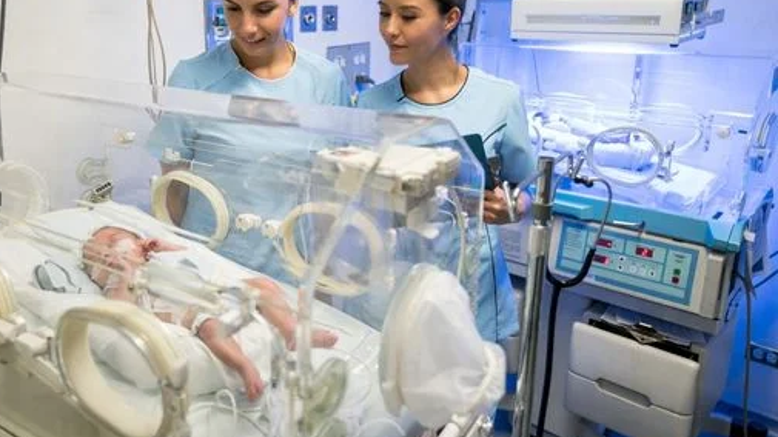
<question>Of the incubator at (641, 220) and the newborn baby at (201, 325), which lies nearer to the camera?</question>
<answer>The newborn baby.</answer>
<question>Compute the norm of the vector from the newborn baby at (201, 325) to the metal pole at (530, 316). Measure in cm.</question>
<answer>71.5 centimetres.</answer>
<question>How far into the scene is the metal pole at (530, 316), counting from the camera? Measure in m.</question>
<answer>1.683 metres.</answer>
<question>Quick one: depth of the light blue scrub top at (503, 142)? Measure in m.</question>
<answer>1.899 metres.</answer>
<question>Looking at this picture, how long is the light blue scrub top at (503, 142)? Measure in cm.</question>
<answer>61.1 centimetres.</answer>
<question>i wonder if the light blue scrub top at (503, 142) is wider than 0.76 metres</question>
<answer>No.</answer>
